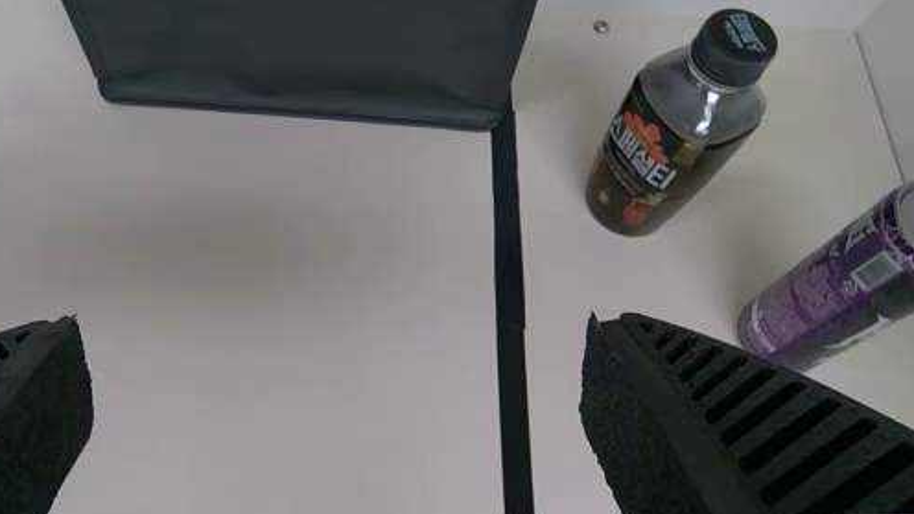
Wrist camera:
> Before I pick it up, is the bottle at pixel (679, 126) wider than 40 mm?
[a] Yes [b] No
a
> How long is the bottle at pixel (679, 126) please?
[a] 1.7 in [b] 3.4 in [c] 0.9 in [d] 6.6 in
d
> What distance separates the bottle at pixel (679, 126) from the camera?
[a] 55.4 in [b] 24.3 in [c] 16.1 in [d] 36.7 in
c
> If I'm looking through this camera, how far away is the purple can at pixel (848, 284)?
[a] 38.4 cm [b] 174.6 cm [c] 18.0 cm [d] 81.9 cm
a
